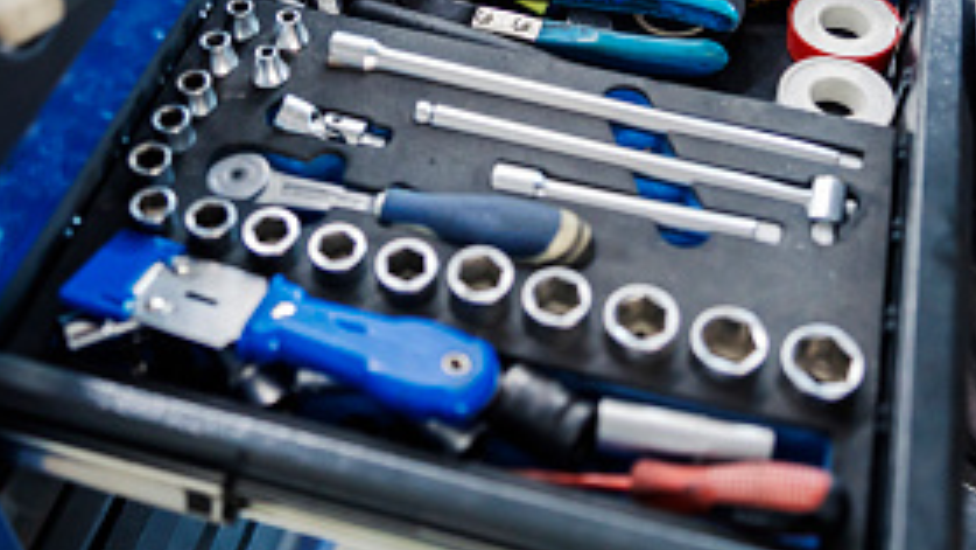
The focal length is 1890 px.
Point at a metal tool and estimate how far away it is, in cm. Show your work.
Location: (575, 103)
Opposite edges: (330, 47), (862, 166)
Span in pixels = sqrt((862 - 330)**2 + (166 - 47)**2) = 545 px
Actual span ~ 24.6 cm
Distance from the camera = focal length * actual span / span in pixels = 1890 * 24.6 / 545 = 85.3 cm
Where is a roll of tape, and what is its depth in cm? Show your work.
Location: (837, 89)
Opposite edges: (781, 78), (893, 103)
Span in pixels = sqrt((893 - 781)**2 + (103 - 78)**2) = 115 px
Actual span ~ 5.3 cm
Distance from the camera = focal length * actual span / span in pixels = 1890 * 5.3 / 115 = 87.1 cm
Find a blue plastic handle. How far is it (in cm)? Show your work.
Location: (376, 355)
Opposite edges: (250, 320), (498, 387)
Span in pixels = sqrt((498 - 250)**2 + (387 - 320)**2) = 257 px
Actual span ~ 10.0 cm
Distance from the camera = focal length * actual span / span in pixels = 1890 * 10.0 / 257 = 73.5 cm
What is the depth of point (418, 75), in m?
0.850
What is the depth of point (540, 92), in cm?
84.0
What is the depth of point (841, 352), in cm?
74.5
